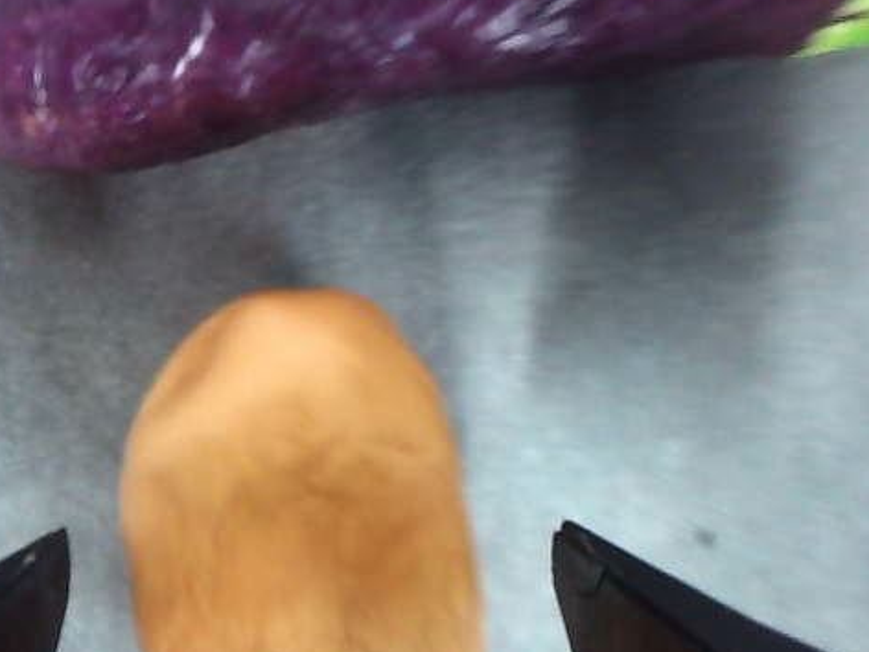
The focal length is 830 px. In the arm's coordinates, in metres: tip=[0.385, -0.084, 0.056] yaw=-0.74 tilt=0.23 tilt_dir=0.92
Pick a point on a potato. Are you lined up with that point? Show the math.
Potato: at (301, 558)
Where the gripper would land: (313, 553)
Offset right in the image ≈ -0.001 m
Offset up in the image ≈ 0.003 m
Image right, in the arm's axes = (cos(yaw), sin(yaw)) = (cos(-0.74), sin(-0.74)) = (0.738, -0.674)
Image up, in the arm's axes = (-sin(yaw), cos(yaw)) = (0.674, 0.738)
Move = offset right · image right + offset up · image up = -0.001 · (0.738, -0.674) + 0.003 · (0.674, 0.738) = (0.001, 0.003) m
Target = tip + move = (0.385, -0.084) + (0.001, 0.003) = (0.386, -0.081) m
Distance to move = √(0.001² + 0.003²) = 0.003 m
Lined up (within 0.02 m)? 0.003 < 0.02, so yes
